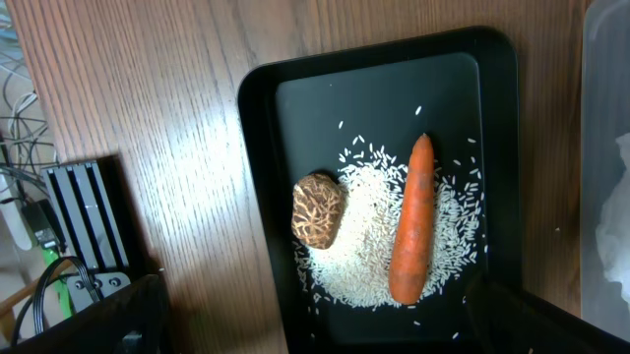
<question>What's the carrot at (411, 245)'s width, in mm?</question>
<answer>24</answer>
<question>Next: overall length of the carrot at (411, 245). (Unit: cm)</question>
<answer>13.3</answer>
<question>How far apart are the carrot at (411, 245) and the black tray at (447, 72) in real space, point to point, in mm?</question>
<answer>134</answer>
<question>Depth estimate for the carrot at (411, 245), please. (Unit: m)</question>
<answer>0.248</answer>
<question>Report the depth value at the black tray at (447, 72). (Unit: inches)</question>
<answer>9.3</answer>
